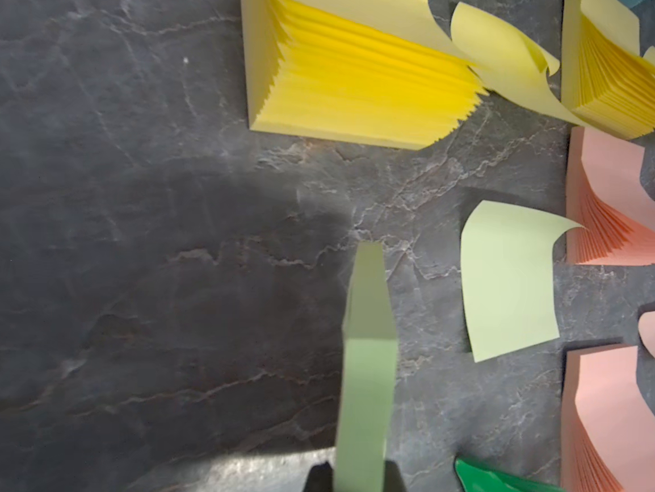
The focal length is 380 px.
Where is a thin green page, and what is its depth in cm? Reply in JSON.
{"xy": [509, 234], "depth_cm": 19.9}
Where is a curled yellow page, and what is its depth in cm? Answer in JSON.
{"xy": [513, 63], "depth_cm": 19.6}
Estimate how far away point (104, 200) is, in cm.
10.7
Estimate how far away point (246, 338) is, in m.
0.13
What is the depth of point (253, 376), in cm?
12.9
